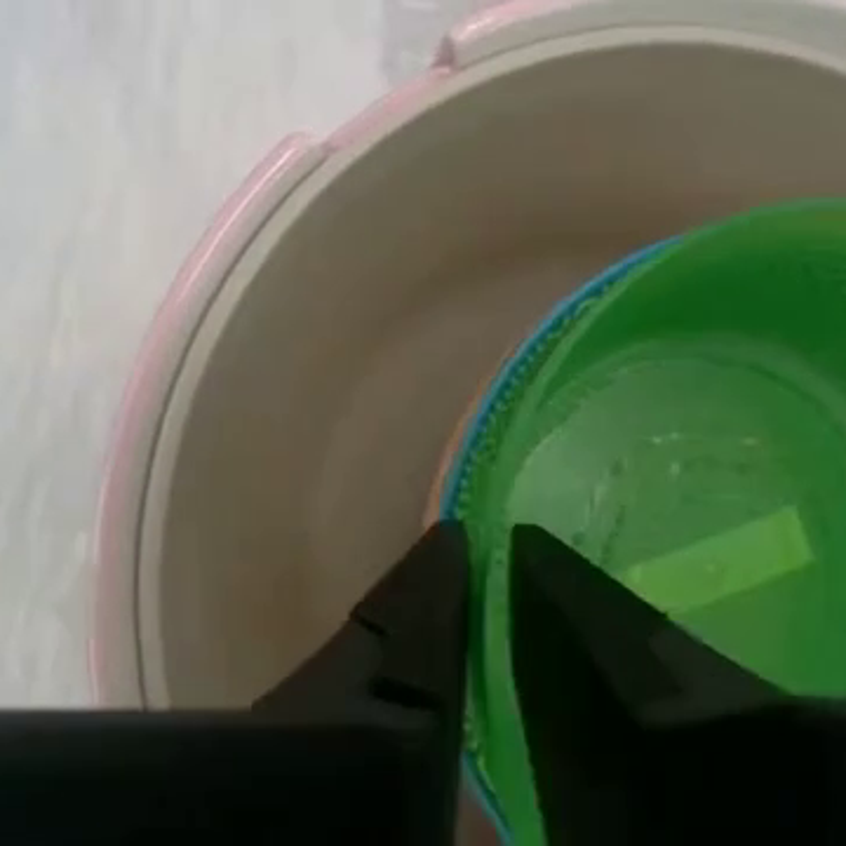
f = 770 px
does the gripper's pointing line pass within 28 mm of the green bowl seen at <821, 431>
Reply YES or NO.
NO

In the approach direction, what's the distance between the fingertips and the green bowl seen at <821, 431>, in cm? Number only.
3.2

